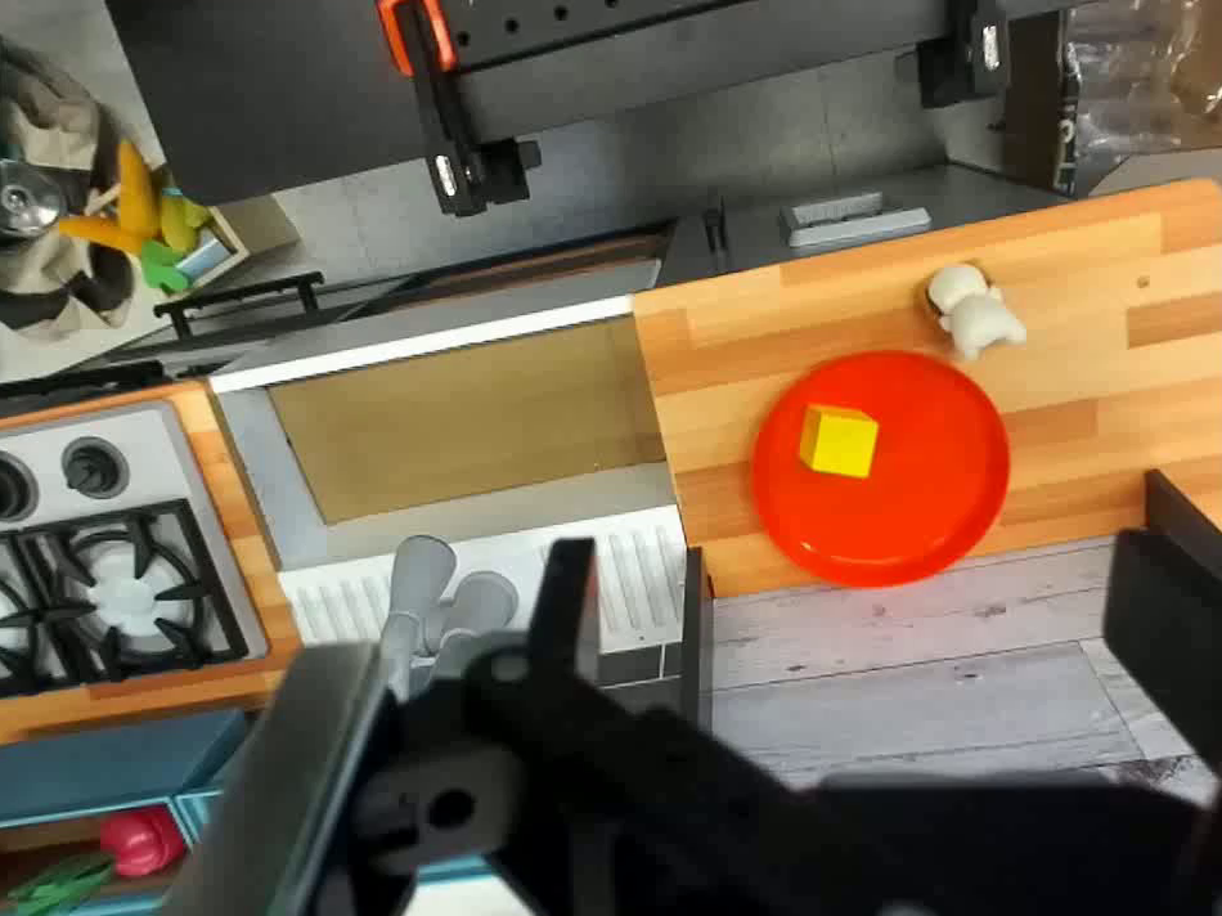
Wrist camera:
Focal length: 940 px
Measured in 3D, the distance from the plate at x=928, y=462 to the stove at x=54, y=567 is six hundred ninety-one millimetres.
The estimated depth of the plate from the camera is six hundred ninety-seven millimetres.
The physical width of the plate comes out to one hundred eighty-seven millimetres.
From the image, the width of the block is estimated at fifty-four millimetres.
